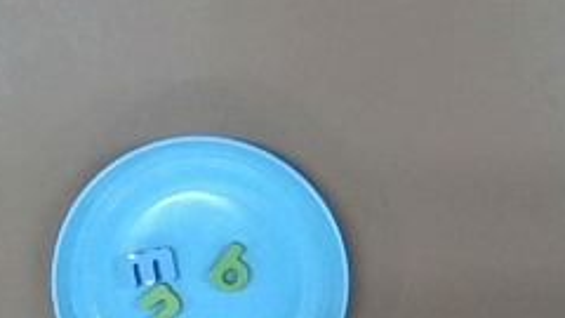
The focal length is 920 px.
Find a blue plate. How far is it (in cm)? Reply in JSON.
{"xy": [198, 281], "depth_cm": 63.4}
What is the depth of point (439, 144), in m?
0.634
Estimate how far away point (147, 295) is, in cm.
63.1
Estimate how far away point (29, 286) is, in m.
0.636
